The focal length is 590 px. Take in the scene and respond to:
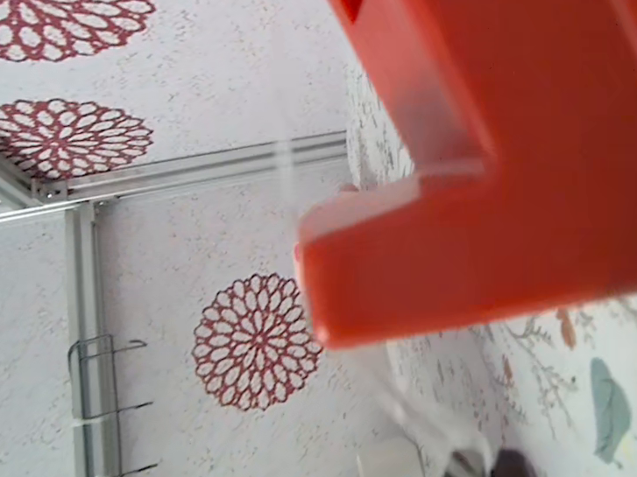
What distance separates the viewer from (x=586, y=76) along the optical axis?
0.065 meters

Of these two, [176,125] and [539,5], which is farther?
[176,125]

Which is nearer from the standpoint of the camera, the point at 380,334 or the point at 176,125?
the point at 380,334

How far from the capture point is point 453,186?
2.76 inches

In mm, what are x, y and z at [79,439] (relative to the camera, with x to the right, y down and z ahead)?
(-266, 217, 859)

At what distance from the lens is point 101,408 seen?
859 mm

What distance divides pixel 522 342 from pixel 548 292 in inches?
6.04

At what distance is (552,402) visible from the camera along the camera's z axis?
19.2 centimetres

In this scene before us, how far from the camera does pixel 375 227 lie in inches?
2.78

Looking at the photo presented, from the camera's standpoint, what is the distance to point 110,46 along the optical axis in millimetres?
661

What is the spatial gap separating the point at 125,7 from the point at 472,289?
1.988ft

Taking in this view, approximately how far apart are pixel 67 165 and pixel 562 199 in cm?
89.7

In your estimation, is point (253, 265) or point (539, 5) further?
point (253, 265)

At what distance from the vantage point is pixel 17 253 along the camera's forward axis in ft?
3.052

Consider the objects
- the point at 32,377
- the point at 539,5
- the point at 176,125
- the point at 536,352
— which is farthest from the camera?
the point at 32,377

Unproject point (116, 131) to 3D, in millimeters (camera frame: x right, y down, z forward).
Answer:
(-237, -131, 826)

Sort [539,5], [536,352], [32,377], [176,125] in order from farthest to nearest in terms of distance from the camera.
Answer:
[32,377], [176,125], [536,352], [539,5]

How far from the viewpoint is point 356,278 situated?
72 mm

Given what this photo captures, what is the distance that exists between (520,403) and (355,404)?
0.652 meters

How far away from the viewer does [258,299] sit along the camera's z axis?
0.908m

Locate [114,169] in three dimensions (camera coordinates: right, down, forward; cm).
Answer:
(-26.5, -9.7, 92.3)
